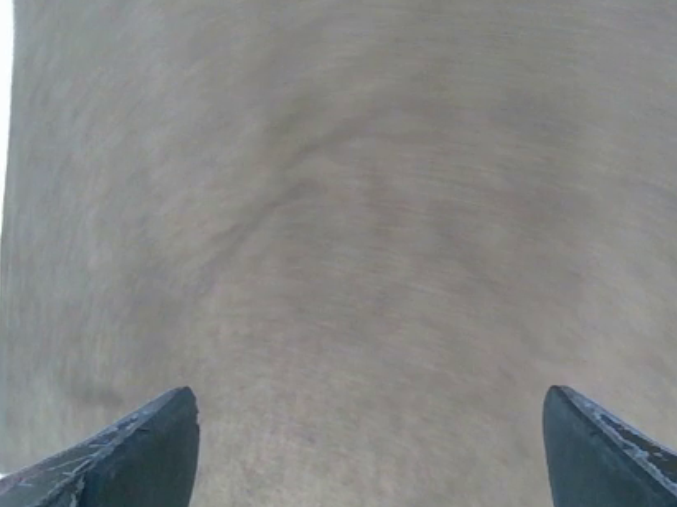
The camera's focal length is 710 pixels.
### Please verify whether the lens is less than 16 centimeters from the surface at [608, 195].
no

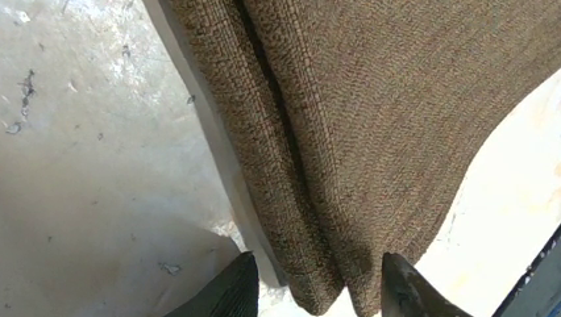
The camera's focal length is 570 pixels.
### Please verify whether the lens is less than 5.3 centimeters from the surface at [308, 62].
no

